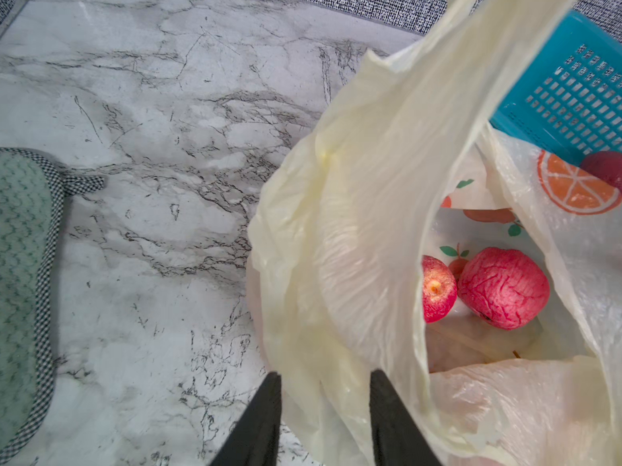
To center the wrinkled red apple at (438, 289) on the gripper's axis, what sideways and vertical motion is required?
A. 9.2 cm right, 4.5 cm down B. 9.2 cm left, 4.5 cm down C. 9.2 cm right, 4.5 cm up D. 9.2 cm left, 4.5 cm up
A.
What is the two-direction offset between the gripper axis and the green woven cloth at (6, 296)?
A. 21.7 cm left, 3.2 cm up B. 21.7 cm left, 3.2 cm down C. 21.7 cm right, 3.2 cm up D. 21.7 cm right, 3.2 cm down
B.
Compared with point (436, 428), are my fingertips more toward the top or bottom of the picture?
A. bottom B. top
B.
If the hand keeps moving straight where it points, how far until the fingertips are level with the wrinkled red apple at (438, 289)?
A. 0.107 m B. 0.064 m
A.
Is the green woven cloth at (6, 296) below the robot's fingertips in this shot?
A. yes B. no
B.
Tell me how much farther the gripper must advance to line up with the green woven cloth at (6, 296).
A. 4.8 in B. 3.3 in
B.
